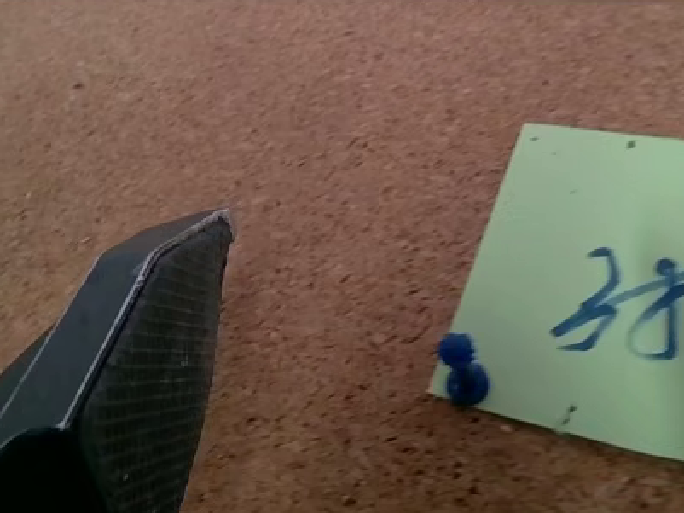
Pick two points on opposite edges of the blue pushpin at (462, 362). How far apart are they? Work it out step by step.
Real size ≈ 1.2 cm
Edge pixels: (455, 333), (472, 405)
Size in pixels = √((472 − 455)² + (405 − 333)²) = 74 px
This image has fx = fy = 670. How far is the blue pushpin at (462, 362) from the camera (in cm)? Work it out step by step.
Distance from the camera = focal length × real size ÷ size in pixels = 670 × 1.2 ÷ 74 = 10.9 cm
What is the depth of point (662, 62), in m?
0.170
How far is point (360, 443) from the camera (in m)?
0.113
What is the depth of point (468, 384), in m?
0.114
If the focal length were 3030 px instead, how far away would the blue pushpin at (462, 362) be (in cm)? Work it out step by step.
Distance from the camera = focal length × real size ÷ size in pixels = 3030 × 1.2 ÷ 74 = 49.1 cm
